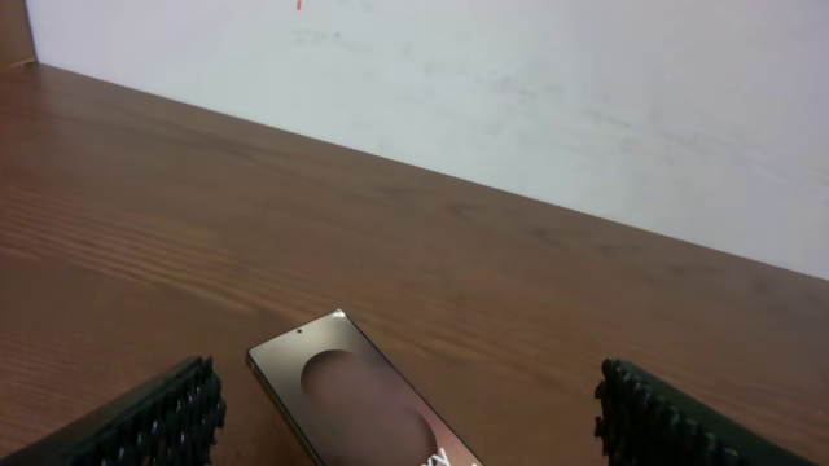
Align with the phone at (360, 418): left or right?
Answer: left
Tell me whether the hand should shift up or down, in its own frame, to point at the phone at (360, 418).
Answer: down
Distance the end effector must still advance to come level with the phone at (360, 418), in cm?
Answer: around 10.7 centimetres
